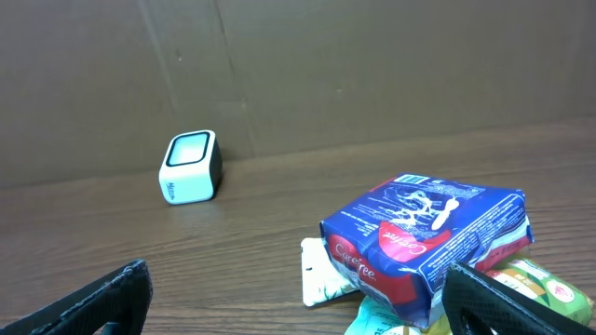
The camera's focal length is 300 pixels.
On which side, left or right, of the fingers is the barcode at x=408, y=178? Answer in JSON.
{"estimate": "right"}

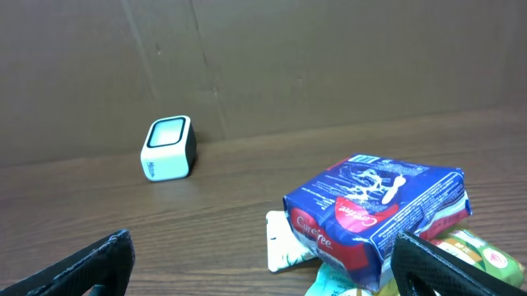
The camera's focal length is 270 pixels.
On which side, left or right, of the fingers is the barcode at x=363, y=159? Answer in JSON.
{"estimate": "right"}

